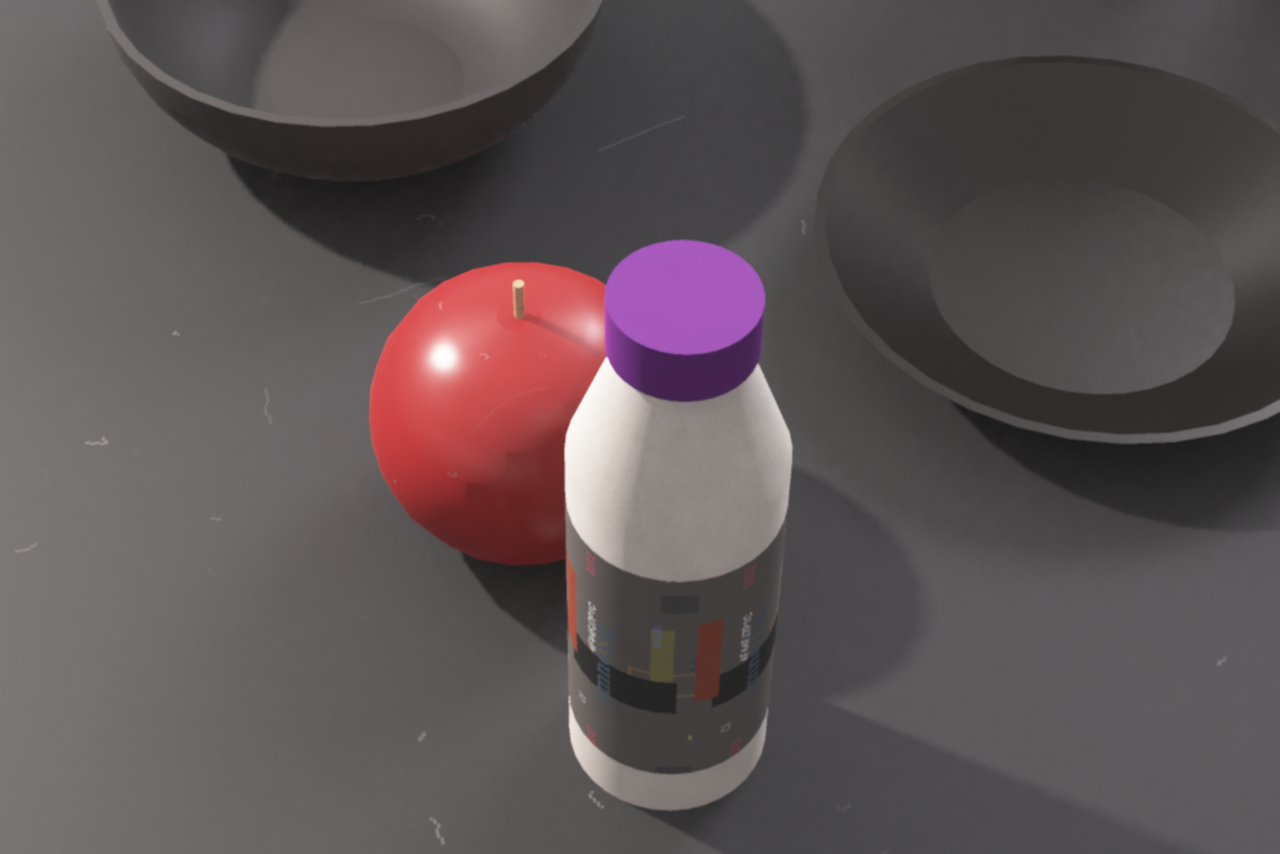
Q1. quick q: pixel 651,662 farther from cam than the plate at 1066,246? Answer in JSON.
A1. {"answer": false}

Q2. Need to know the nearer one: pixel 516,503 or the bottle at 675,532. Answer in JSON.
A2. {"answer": "bottle at 675,532"}

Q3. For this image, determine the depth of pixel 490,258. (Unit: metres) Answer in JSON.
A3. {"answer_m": 0.639}

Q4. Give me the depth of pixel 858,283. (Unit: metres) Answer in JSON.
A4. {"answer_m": 0.609}

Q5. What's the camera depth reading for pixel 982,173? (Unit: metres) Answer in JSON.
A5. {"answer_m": 0.655}

